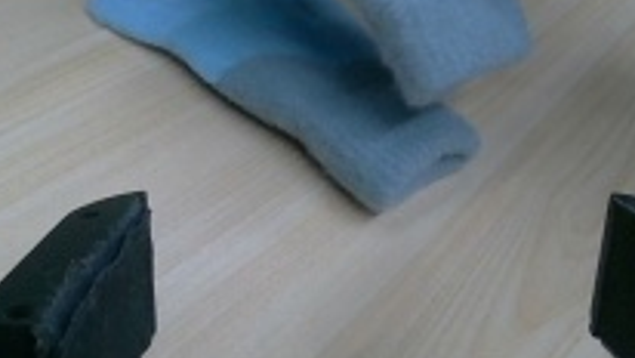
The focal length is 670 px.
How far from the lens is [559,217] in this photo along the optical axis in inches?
9.02

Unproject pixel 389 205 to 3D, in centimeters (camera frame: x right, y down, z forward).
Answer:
(2.1, 0.8, 19.5)

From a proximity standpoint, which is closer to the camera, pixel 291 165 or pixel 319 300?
pixel 319 300

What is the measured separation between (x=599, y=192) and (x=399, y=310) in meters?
0.106

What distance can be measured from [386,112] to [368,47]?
0.038 m

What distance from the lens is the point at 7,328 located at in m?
0.064

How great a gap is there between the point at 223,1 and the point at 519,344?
149 mm

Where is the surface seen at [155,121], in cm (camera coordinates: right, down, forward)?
(-4.9, -1.7, 20.2)

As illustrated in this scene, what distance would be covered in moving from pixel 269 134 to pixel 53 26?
0.078 meters

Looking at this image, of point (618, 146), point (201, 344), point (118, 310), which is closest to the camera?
point (118, 310)

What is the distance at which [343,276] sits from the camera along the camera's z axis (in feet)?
0.606

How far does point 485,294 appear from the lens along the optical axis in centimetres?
19.6

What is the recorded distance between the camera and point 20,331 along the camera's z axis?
6.4cm

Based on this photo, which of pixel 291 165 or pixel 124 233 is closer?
pixel 124 233

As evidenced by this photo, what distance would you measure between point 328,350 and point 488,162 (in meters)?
0.103

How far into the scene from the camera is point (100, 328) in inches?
3.07

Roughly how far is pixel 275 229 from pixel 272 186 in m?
0.016

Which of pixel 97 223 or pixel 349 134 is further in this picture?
pixel 349 134

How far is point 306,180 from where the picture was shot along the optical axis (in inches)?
8.06

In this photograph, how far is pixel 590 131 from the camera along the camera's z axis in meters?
0.270

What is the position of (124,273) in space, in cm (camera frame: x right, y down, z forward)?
(-2.5, 1.2, 8.6)

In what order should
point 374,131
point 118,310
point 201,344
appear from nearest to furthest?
point 118,310 < point 201,344 < point 374,131

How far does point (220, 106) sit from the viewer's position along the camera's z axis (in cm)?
21.4
